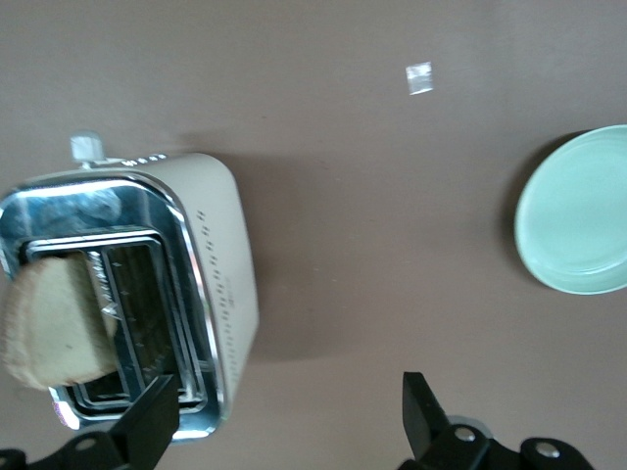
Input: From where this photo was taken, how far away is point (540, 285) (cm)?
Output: approximately 48.2 centimeters
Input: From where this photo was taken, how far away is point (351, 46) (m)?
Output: approximately 0.404 meters
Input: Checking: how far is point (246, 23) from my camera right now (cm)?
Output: approximately 39.9 centimeters
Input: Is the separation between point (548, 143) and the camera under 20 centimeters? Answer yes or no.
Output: no
